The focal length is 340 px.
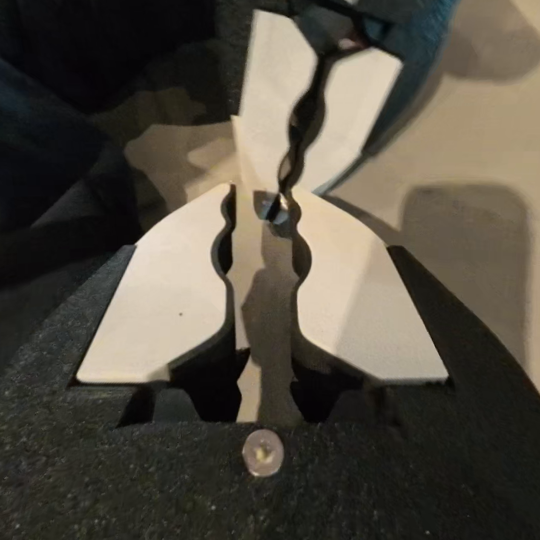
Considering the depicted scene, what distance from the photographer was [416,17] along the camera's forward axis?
12.0cm

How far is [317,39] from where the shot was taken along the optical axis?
0.127 metres

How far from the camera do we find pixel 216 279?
8.4cm

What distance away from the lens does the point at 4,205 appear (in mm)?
140

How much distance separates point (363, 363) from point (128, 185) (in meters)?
0.173

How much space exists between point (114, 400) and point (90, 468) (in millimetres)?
12

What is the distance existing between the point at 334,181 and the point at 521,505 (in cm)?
13.2

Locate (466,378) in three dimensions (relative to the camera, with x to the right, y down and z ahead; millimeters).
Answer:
(35, 18, 66)

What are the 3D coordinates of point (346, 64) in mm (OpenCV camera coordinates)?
(31, -85, 128)

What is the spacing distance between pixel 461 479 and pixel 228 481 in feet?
0.102

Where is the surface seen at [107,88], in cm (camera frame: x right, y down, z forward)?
(-12.8, -14.5, 24.8)

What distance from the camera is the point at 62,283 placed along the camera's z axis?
136 mm

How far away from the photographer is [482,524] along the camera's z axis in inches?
1.89

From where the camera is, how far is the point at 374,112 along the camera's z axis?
0.463 ft

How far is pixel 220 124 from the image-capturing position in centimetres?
21.7

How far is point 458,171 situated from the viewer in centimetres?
15.6
